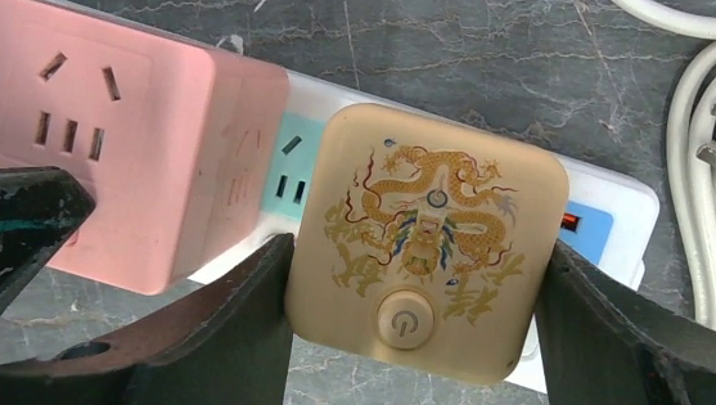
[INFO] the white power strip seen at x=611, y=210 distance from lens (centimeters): 17
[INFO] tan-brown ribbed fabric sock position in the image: not in the image
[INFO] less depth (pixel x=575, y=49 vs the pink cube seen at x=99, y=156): pink cube seen at x=99, y=156
